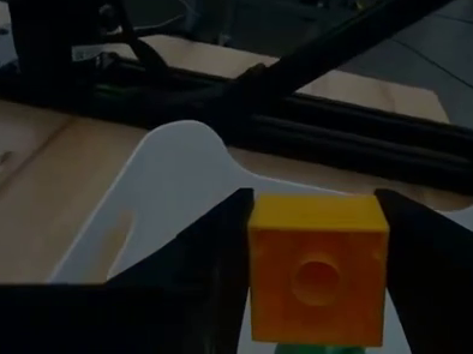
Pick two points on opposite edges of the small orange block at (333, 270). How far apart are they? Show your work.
True size ~ 2.9 cm
Endpoints: (250, 269), (385, 271)
Size in pixels = sqrt((385 - 250)**2 + (271 - 269)**2) = 135 px
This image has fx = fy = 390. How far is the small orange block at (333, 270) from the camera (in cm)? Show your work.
Distance = focal length * true size / size in pixels = 390 * 2.9 / 135 = 8.4 cm
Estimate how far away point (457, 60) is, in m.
2.76
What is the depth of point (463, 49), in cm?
298.7
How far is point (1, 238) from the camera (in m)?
0.21
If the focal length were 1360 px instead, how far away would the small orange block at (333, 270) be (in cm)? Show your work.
Distance = focal length * true size / size in pixels = 1360 * 2.9 / 135 = 29.2 cm
